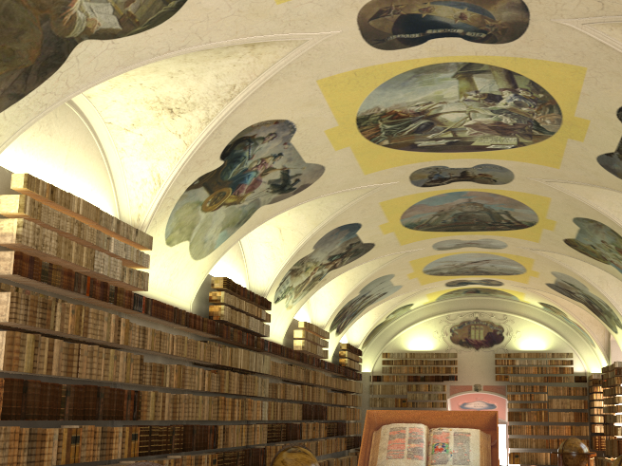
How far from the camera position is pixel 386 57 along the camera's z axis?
13175 mm

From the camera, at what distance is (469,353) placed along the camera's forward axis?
37.7m

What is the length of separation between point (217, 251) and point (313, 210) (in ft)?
11.8

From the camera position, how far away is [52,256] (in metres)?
11.1

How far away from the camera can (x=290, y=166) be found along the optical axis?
16616mm

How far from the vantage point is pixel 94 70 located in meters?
10.7

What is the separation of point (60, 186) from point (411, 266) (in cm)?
1847

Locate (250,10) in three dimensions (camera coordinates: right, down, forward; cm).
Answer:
(-78, -288, 1111)

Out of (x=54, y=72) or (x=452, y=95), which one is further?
(x=452, y=95)

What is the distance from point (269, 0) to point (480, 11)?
2971 mm

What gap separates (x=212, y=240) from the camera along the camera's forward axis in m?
17.1

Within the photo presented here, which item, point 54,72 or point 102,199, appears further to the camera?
point 102,199

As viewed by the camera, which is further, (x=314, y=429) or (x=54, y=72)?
(x=314, y=429)

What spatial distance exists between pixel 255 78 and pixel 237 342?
25.0 ft

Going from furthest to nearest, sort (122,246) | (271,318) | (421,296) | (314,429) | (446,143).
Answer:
1. (421,296)
2. (314,429)
3. (271,318)
4. (446,143)
5. (122,246)

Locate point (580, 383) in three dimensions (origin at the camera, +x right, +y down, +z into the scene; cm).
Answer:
(1195, 669, 3645)

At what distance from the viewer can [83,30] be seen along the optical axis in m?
9.98

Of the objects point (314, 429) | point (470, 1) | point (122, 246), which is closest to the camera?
point (470, 1)

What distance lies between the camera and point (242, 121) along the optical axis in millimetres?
13962

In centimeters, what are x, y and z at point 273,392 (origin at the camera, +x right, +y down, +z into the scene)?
(-97, 410, 2163)

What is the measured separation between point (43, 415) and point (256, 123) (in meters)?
5.99

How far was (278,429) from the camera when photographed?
22.1 metres

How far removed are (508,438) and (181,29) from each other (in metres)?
31.1
